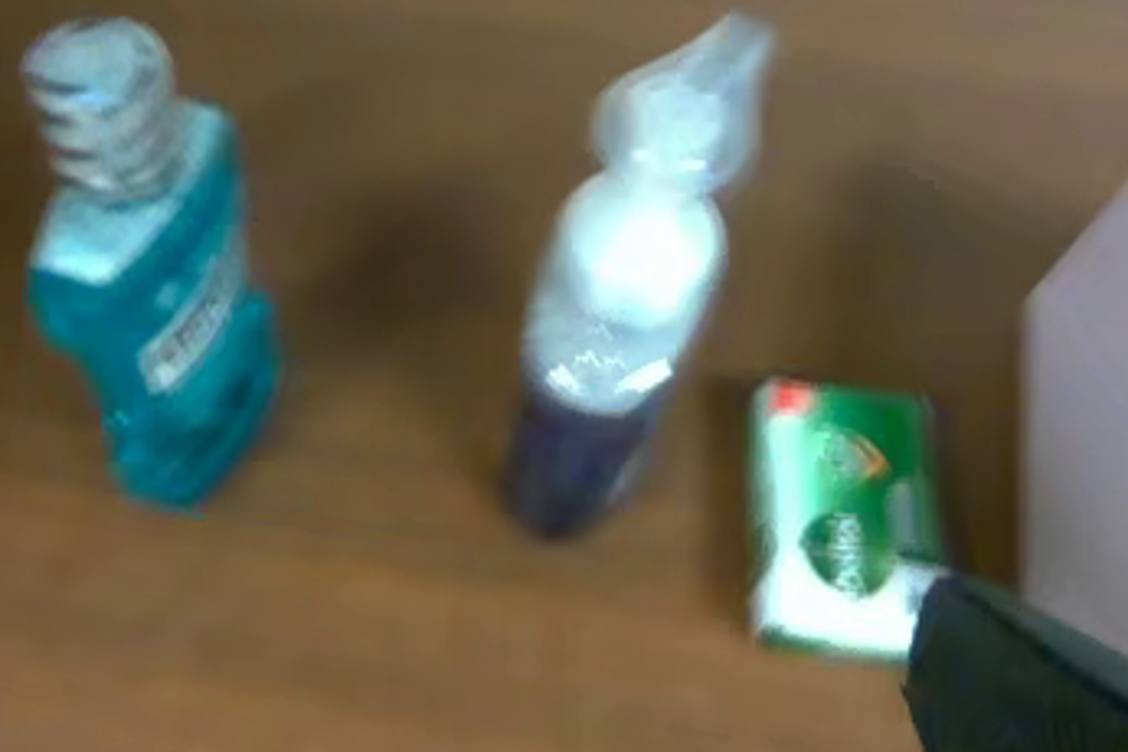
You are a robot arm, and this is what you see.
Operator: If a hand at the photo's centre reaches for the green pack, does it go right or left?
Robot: right
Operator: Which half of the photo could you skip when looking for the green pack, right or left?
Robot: left
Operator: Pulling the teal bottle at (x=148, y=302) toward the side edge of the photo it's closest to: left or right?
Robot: left
